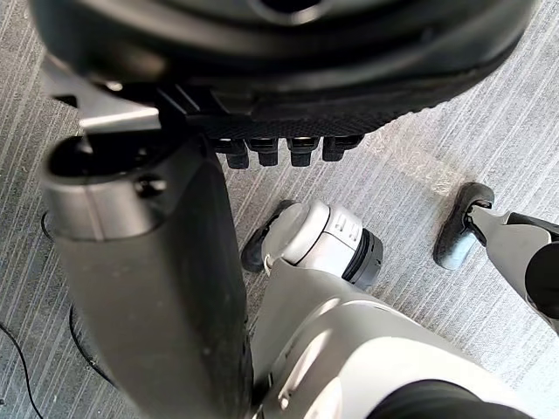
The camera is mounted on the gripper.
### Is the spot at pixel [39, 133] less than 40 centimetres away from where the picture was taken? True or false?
False

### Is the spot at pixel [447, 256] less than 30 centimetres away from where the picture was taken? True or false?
False

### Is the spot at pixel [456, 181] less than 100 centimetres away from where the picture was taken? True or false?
True

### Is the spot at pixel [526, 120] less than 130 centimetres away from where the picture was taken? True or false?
True

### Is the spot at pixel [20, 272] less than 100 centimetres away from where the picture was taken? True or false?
True

